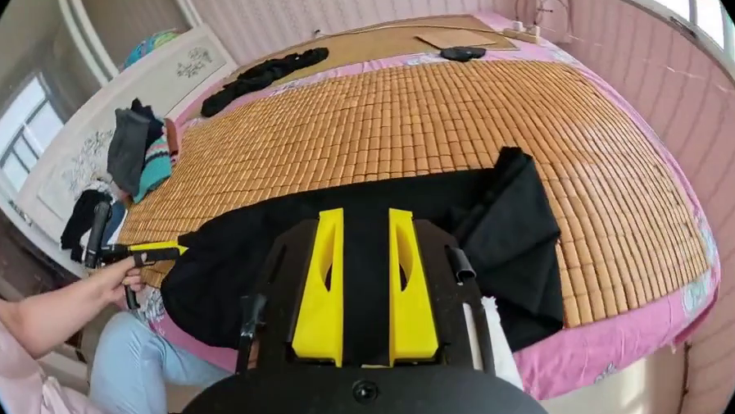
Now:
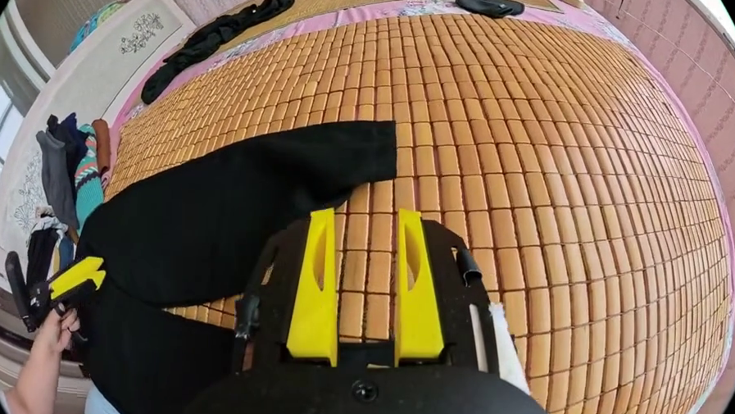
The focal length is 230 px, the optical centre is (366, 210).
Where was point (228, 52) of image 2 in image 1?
[283, 85]
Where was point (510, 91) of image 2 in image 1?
[464, 99]
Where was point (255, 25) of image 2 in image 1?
[301, 68]
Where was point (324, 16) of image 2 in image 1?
[354, 65]
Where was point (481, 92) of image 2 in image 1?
[447, 101]
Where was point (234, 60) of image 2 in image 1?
[291, 90]
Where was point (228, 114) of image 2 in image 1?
[298, 117]
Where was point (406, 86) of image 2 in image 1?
[407, 102]
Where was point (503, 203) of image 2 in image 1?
[454, 141]
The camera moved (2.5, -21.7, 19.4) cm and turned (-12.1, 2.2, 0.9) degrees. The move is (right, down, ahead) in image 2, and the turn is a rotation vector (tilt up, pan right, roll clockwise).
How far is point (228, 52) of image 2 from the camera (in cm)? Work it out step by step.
Same point in image 1: (283, 85)
Lens distortion: too large to triangulate
Depth by eye ≈ 54.6 cm
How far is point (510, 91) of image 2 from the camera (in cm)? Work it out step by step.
Same point in image 1: (464, 99)
Lens distortion: too large to triangulate
Depth by eye ≈ 24.8 cm
